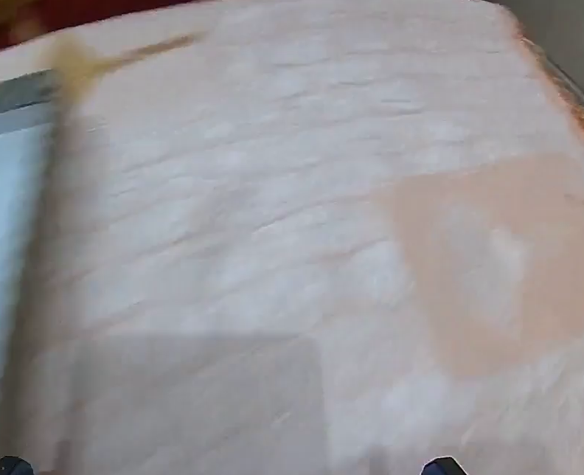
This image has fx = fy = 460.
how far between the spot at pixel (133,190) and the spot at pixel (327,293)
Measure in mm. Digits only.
102

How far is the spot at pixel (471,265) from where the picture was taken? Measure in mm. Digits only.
195

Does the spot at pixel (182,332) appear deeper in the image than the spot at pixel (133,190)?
No

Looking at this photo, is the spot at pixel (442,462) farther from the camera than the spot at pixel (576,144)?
No

